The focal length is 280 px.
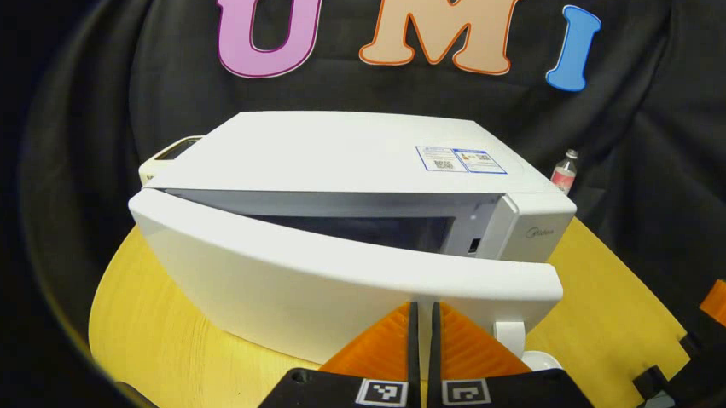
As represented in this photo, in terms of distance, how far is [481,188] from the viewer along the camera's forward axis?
208 mm

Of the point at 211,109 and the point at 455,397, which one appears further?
the point at 211,109

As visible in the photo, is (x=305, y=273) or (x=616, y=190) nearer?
(x=305, y=273)

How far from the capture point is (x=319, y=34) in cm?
49.2

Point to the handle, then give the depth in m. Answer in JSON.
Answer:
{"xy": [510, 336], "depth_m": 0.134}

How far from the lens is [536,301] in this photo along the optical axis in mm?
127

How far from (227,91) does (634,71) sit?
46.52 inches

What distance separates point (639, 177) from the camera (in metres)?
0.541

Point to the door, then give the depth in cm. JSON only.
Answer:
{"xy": [340, 281], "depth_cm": 14.1}

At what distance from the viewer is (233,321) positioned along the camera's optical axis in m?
0.229

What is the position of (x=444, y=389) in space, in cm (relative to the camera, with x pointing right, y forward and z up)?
(2.0, 6.3, -6.6)

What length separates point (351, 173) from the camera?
222 mm

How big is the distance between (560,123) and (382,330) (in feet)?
2.542

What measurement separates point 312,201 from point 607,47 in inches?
34.89

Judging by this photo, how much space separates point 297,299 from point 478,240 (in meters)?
0.175

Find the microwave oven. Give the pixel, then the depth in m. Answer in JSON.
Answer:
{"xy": [358, 161], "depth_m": 0.242}

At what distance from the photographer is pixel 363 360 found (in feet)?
0.300

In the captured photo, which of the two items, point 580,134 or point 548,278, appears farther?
point 580,134

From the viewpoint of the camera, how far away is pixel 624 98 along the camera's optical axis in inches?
19.30

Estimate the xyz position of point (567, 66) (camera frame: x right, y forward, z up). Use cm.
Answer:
(51.0, 47.4, 41.5)
